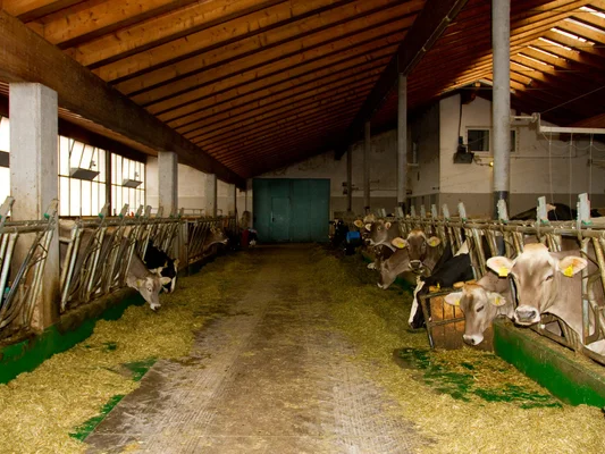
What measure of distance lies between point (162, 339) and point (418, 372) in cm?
280

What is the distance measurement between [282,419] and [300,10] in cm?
545

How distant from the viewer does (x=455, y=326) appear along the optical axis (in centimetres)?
585

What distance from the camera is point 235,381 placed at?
4890mm

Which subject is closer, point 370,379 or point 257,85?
point 370,379

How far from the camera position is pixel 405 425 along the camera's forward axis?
3.88m

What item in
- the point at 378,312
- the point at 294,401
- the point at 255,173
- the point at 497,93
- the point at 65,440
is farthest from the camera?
the point at 255,173

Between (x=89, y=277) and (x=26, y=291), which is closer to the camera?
(x=26, y=291)

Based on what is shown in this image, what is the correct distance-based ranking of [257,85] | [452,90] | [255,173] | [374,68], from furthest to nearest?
1. [255,173]
2. [452,90]
3. [374,68]
4. [257,85]

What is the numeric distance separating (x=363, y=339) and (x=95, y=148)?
1507cm

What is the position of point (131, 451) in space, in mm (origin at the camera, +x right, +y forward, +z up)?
(-1064, 3437, -1391)

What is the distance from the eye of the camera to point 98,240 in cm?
700

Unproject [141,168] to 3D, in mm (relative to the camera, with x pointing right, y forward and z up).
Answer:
(-7122, 24471, 2583)

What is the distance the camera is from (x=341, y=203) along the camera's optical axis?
27173 millimetres

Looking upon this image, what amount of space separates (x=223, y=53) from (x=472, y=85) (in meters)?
12.6

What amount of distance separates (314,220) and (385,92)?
46.5ft

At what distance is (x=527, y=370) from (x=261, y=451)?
2633mm

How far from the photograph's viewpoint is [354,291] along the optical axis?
9.59 metres

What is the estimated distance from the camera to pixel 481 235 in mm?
6729

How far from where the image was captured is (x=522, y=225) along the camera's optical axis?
5338mm

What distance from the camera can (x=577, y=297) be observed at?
4.52 meters

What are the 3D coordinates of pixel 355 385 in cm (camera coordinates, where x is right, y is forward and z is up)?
(46, 481, -137)

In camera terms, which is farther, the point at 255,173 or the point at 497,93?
the point at 255,173
